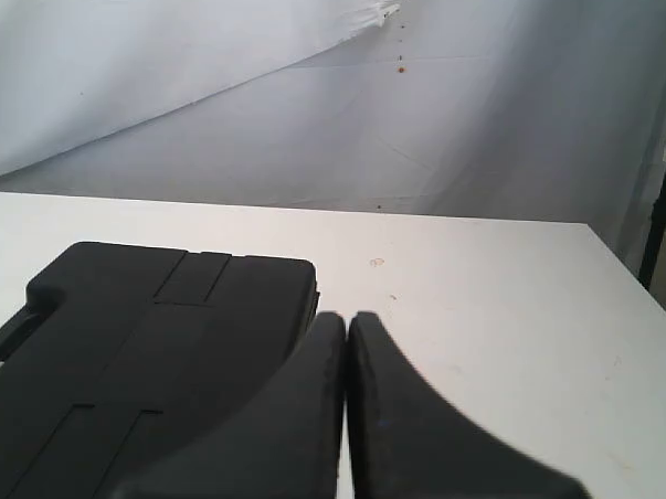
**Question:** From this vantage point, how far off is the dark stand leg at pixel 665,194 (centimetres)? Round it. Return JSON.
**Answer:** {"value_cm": 96}

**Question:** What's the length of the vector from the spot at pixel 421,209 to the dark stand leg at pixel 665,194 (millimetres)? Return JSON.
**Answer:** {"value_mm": 423}

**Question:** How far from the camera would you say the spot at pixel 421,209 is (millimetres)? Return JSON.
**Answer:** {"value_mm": 1043}

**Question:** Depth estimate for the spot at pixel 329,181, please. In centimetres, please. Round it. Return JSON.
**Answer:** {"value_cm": 102}

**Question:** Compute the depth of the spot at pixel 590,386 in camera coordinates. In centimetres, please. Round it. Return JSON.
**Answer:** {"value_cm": 45}

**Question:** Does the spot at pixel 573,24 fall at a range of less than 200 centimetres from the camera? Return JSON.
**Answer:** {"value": true}

